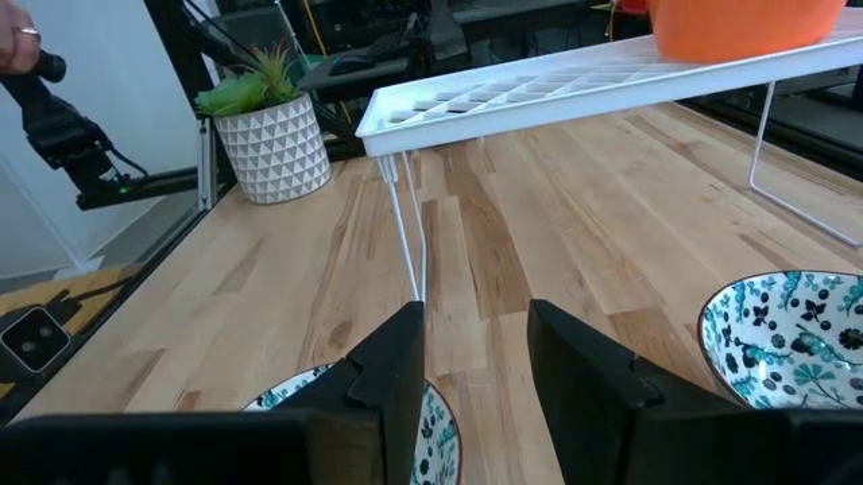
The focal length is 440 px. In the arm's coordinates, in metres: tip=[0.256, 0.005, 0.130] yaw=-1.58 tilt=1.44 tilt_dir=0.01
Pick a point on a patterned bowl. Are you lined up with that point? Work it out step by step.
Patterned bowl: pixel (780, 322)
Where the gripper would land if it went straight down: below the picture
Offset right in the picture: about 0.154 m
Offset up in the picture: about 0.096 m
Picture right, in the arm's axes = (cos(yaw), sin(yaw)) = (cos(-1.58), sin(-1.58)) = (-0.009, -1.000)
Picture up, in the arm's axes = (-sin(yaw), cos(yaw)) = (1.000, -0.009)
Move = offset right * picture right + offset up * picture up = 0.154 * (-0.009, -1.000) + 0.096 * (1.000, -0.009) = (0.095, -0.155) m
Goal = tip + move = (0.256, 0.005) + (0.095, -0.155) = (0.351, -0.150) m
Distance to move = sqrt(0.095^2 + (-0.155)^2) = 0.182 m
Lined up (within 0.02 m)? 0.182 >= 0.02, so no
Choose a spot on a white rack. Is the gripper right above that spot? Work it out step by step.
White rack: pixel (507, 88)
Where the gripper would land if it went straight down: below the picture
Offset right in the picture: about 0.044 m
Offset up in the picture: about 0.254 m
Picture right, in the arm's axes = (cos(yaw), sin(yaw)) = (cos(-1.58), sin(-1.58)) = (-0.009, -1.000)
Picture up, in the arm's axes = (-sin(yaw), cos(yaw)) = (1.000, -0.009)
Move = offset right * picture right + offset up * picture up = 0.044 * (-0.009, -1.000) + 0.254 * (1.000, -0.009) = (0.254, -0.046) m
Goal = tip + move = (0.256, 0.005) + (0.254, -0.046) = (0.510, -0.041) m
Distance to move = sqrt(0.254^2 + (-0.046)^2) = 0.258 m
Lined up (within 0.02 m)? 0.258 >= 0.02, so no
